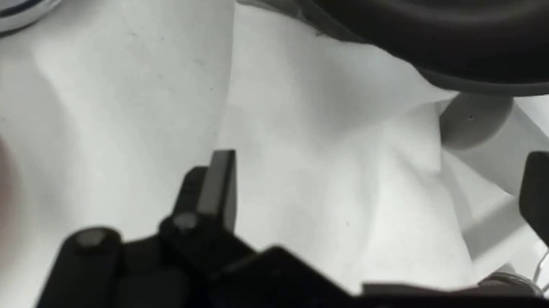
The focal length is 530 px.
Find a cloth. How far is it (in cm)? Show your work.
Location: (365, 231)
Edges: (236, 149), (440, 143)
Apparent size = √((440 − 236)² + (149 − 143)²) = 204 px
True size ≈ 11.3 cm
Distance from the camera = focal length × true size / apparent size = 530 × 11.3 / 204 = 29.4 cm
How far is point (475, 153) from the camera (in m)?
0.273
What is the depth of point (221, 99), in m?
0.284
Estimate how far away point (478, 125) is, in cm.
27.7
